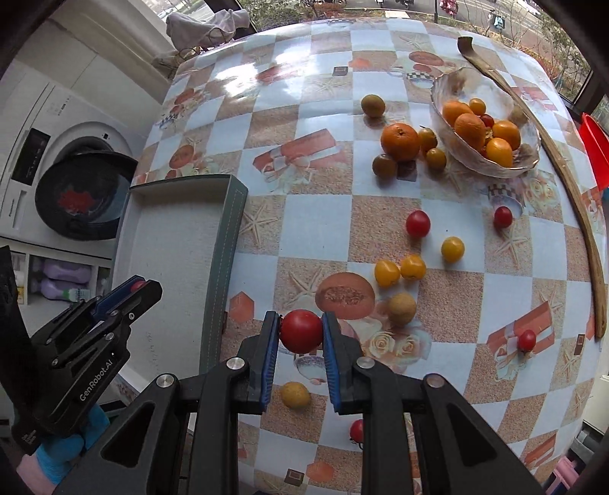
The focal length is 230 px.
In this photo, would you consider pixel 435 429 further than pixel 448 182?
No

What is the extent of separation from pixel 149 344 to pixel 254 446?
19.3 centimetres

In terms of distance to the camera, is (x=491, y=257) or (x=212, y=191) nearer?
(x=491, y=257)

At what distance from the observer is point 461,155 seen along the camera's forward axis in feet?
0.512

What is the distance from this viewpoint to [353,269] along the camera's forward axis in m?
0.203

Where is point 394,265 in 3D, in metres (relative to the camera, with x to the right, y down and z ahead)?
(0.078, 0.005, 0.178)

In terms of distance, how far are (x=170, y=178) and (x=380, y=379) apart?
1.170ft

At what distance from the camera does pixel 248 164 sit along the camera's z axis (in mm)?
254

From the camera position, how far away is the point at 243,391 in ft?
0.227

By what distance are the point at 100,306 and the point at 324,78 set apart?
0.356 m

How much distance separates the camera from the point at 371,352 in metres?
0.187

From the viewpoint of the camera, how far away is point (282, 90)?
258 millimetres

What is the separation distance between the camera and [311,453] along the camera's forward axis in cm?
18.5

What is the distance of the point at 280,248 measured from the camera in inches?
8.92

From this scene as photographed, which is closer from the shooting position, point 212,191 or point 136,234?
point 212,191

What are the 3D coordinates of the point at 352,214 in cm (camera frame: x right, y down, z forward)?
(4.9, -4.2, 20.9)

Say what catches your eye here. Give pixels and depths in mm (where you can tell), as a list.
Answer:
- glass bowl [483,118]
- long wooden stick [571,183]
- red bucket [596,152]
- large orange [400,142]: 174 mm
- washing machine [72,190]

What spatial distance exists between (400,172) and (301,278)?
14.0cm
